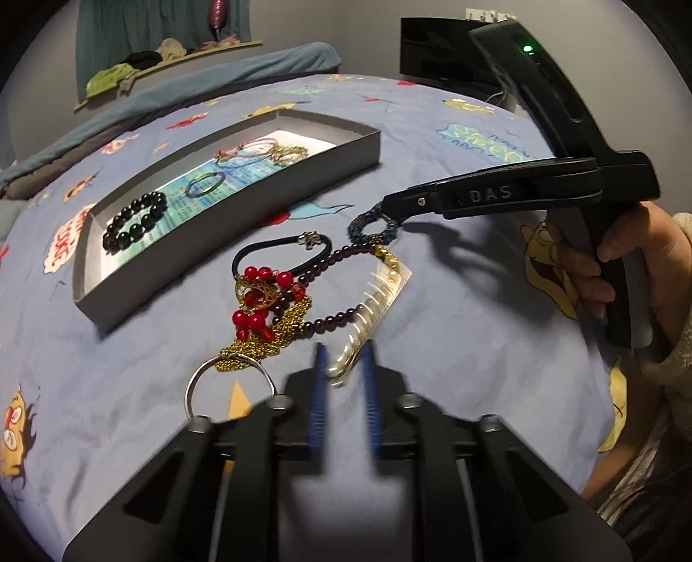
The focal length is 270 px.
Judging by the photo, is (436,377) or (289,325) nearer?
(436,377)

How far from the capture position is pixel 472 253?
157mm

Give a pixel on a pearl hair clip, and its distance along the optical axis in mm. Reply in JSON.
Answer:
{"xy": [375, 303], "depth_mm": 135}

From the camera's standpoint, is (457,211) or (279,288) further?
(279,288)

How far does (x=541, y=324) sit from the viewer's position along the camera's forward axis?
12.4cm

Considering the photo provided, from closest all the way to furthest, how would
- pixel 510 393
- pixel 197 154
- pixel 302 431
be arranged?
pixel 302 431, pixel 510 393, pixel 197 154

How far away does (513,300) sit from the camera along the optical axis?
135mm

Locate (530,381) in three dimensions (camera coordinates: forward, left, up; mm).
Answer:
(103, -92, -48)

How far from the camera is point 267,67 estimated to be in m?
0.816

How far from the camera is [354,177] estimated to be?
22.8cm

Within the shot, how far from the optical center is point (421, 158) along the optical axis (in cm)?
25.5

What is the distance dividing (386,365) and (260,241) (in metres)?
0.117

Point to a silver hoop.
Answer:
[203,381]

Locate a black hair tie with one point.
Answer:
[268,251]

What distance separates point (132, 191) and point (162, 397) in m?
0.264

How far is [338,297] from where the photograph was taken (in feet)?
0.458

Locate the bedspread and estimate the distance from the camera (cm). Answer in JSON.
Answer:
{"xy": [454, 346], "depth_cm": 11.8}

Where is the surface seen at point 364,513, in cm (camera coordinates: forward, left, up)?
(7.4, -0.7, -8.7)

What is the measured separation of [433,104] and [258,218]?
52.5cm

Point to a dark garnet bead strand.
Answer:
(339, 256)

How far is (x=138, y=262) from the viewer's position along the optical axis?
12.8 centimetres
